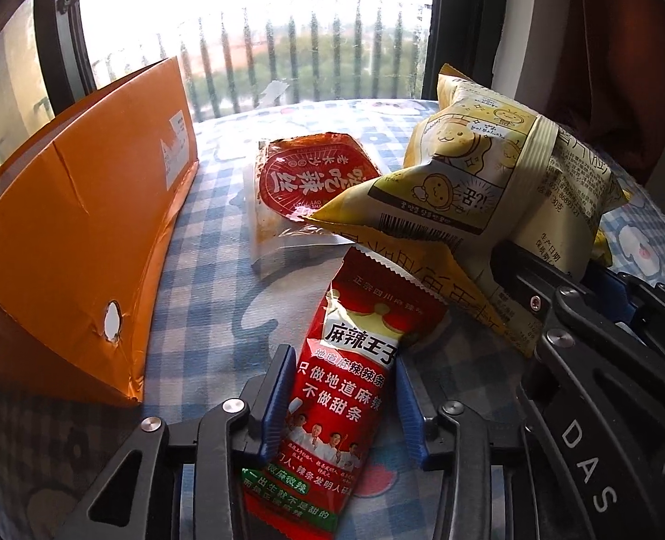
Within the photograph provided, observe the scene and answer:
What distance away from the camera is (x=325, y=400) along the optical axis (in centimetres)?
9.8

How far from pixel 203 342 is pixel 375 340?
0.09 m

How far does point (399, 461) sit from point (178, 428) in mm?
86

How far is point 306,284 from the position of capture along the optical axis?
6.02 inches

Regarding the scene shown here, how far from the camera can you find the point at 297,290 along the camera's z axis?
15.1 cm

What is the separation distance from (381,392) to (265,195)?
0.13m

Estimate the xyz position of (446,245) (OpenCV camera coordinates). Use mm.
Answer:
(47, -10, 111)

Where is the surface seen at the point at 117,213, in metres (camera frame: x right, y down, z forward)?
(-0.105, -0.029, 0.108)

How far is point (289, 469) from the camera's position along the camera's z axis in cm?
8.4

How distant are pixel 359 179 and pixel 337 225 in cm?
6.9

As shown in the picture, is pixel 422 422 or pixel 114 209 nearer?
pixel 422 422

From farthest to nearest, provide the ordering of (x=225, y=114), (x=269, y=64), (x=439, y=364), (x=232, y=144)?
(x=225, y=114) → (x=269, y=64) → (x=232, y=144) → (x=439, y=364)

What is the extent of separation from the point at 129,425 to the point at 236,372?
0.07 meters

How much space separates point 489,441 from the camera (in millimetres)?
58

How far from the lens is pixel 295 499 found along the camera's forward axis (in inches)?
3.11

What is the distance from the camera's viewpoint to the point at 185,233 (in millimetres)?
183

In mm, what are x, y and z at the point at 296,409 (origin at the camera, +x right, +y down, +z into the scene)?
(-14, 52, 97)

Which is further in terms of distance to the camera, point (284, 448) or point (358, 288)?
point (358, 288)

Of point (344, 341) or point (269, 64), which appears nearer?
point (344, 341)

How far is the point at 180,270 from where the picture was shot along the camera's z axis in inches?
6.38

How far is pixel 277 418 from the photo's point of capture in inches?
3.12

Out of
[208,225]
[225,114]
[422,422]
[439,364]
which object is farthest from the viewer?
[225,114]

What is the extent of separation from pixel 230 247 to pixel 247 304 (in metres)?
0.05
